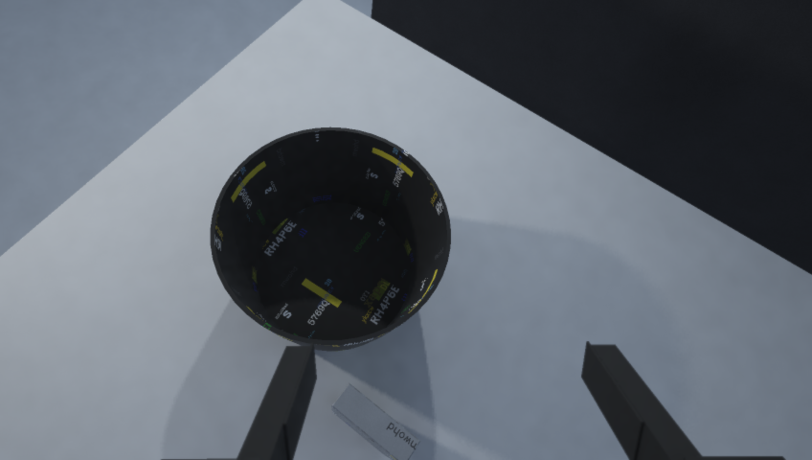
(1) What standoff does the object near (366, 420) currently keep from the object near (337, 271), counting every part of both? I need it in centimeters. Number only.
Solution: 2.7
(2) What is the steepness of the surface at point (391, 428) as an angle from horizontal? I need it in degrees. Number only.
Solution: 0
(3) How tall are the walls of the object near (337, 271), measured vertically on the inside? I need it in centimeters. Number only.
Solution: 11.4
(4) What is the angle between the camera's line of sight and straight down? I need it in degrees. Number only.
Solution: 25
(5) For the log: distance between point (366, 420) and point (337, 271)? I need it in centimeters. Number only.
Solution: 19.1
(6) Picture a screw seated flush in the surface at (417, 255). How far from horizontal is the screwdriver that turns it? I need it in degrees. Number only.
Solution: 7
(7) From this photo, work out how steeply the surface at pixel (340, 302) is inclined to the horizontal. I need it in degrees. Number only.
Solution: 0
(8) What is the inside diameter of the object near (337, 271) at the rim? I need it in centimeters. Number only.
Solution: 18.5
